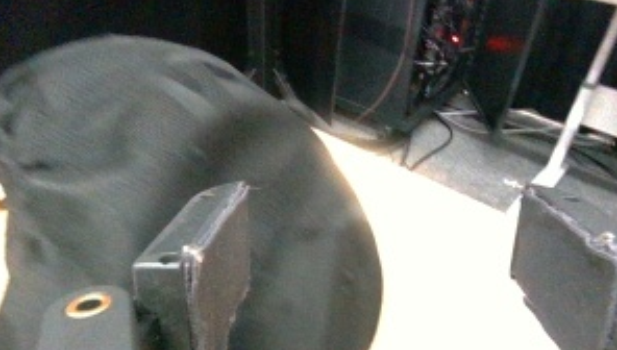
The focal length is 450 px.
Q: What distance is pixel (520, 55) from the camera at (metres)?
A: 1.55 metres.
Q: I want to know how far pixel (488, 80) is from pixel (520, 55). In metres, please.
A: 0.25 metres.
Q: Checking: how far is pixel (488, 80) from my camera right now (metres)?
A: 1.79 metres.
